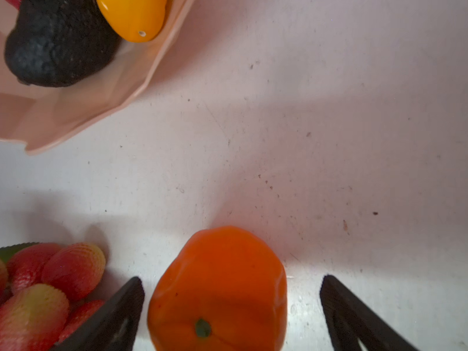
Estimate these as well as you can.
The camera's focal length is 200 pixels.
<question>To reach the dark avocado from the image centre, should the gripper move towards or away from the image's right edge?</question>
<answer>away from</answer>
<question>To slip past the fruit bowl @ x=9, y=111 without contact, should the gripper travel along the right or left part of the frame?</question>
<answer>right</answer>
